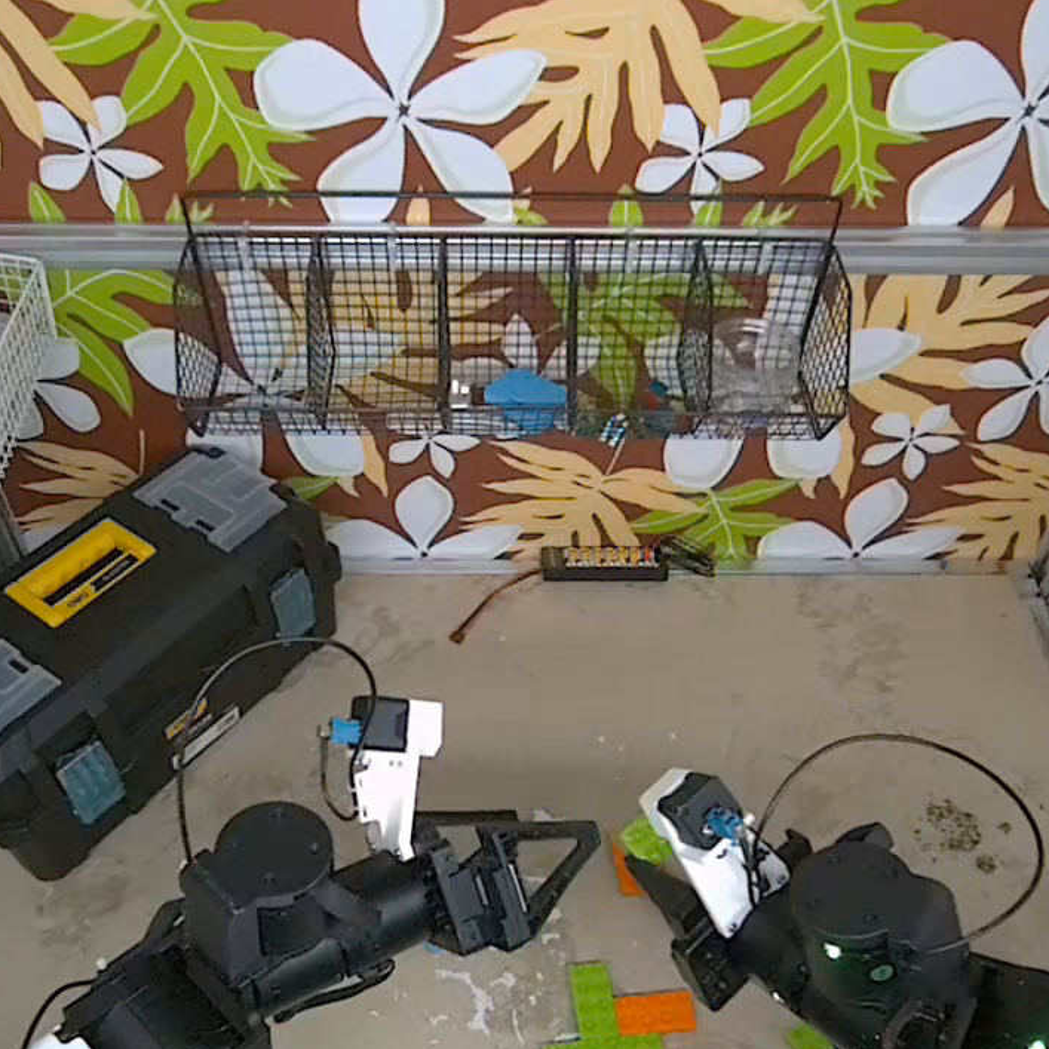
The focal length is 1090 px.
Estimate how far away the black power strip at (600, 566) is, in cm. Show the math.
True size ≈ 14.2 cm
Edge pixels: (537, 566), (663, 566)
Size in the image = 663 − 537 = 126 px
Distance = focal length × true size ÷ size in the image = 1090 × 14.2 ÷ 126 = 122.8 cm
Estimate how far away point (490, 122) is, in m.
0.88
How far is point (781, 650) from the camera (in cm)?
116.8
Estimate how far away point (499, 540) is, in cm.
125.1
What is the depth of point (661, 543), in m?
1.25
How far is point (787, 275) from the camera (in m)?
0.95
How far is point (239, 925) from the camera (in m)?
0.50
